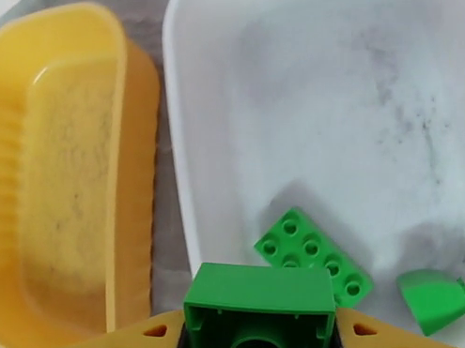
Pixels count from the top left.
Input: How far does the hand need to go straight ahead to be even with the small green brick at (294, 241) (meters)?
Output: Still 0.099 meters.
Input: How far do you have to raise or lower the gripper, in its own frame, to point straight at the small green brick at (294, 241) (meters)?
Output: It's 0.063 meters down in the gripper's frame.
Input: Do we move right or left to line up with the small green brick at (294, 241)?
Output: That's right.
